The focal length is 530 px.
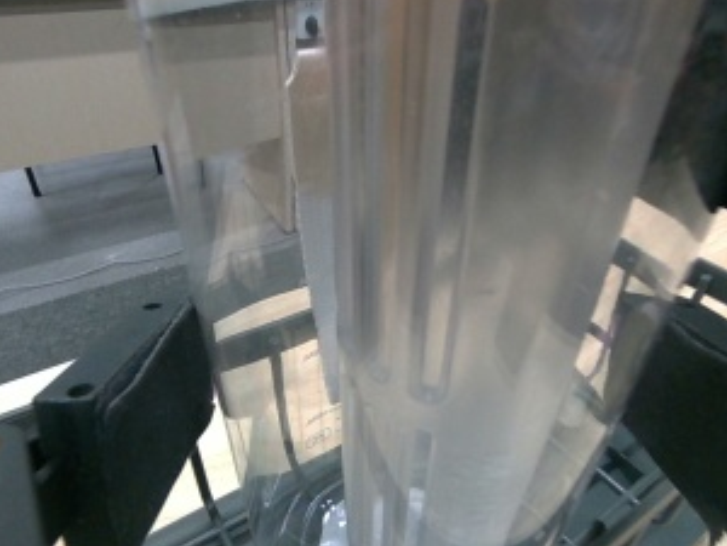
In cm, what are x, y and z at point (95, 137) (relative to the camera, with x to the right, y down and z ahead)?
(-66.2, -33.6, 129.9)

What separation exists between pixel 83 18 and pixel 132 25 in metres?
0.101

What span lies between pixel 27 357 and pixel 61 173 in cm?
103.0

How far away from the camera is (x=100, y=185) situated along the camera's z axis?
187.7cm

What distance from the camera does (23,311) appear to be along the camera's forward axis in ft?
4.266

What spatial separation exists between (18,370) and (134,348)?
1302mm

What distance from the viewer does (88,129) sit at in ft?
4.208

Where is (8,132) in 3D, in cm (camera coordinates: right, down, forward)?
(-81.4, -32.3, 120.2)

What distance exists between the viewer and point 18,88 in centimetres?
117.0

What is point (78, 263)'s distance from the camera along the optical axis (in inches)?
58.14

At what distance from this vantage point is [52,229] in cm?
162.8

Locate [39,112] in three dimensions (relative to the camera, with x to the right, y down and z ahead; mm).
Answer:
(-749, -371, 1215)

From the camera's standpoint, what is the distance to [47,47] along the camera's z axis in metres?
1.158

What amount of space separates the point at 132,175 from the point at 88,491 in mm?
2090

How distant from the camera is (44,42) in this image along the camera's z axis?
115.2 centimetres

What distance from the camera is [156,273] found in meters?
1.453
